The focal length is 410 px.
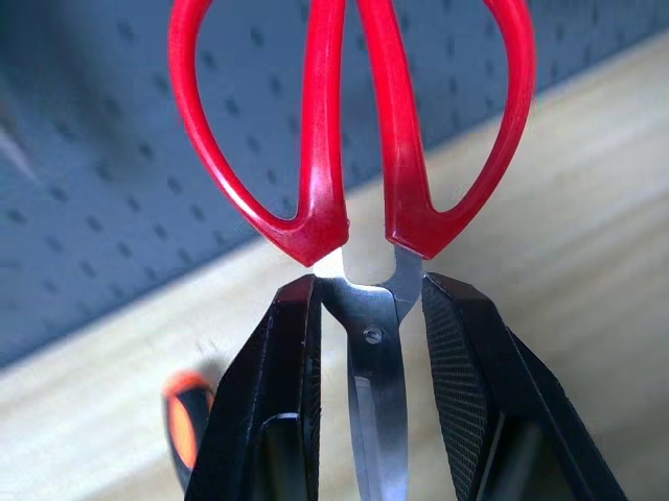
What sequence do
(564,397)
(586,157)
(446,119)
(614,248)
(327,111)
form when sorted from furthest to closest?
(446,119) > (586,157) > (614,248) > (327,111) > (564,397)

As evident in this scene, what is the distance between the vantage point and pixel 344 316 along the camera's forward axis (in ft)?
0.310

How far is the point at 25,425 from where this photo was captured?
25.3 centimetres

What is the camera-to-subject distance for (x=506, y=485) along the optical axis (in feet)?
0.202

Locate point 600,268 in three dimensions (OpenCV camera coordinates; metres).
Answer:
(0.139, 0.008, 0.210)

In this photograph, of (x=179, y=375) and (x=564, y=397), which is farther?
(x=179, y=375)

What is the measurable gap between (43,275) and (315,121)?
263mm

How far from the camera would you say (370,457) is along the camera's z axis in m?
0.099

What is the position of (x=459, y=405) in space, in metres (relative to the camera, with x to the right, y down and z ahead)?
(0.023, 0.027, 0.072)

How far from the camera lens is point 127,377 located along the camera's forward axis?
0.824ft

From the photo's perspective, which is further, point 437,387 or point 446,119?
point 446,119

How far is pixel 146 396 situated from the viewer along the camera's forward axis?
9.43 inches

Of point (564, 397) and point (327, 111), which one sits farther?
point (327, 111)

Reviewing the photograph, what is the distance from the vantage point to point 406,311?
0.095 meters

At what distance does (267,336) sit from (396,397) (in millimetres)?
39

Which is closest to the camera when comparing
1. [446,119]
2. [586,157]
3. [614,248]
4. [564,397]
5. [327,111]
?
[564,397]

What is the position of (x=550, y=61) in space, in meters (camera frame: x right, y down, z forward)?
(0.155, -0.136, 0.284)

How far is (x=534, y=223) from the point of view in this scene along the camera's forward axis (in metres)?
0.234

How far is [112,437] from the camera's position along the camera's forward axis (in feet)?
0.758

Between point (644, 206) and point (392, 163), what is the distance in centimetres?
20.8

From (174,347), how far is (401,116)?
0.218 metres

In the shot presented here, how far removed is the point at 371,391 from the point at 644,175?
0.232 m

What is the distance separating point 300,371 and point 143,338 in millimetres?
231
